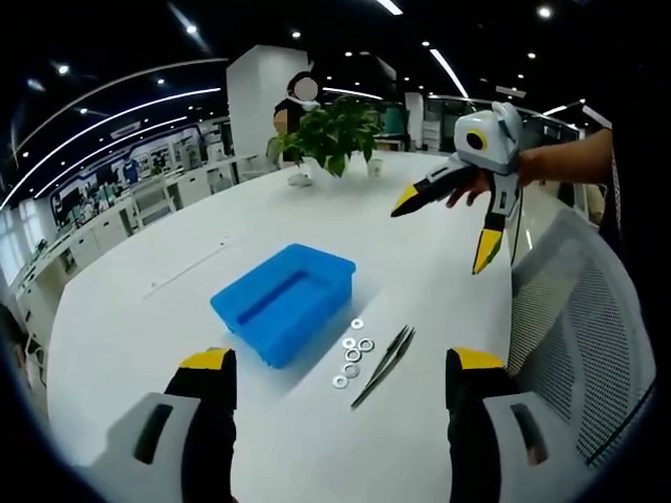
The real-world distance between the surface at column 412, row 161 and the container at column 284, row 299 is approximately 1.23 m.
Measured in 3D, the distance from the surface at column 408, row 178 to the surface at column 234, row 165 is 3.53 m.
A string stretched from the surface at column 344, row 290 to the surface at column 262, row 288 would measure 0.12 m.
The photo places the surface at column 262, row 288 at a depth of 0.31 m.
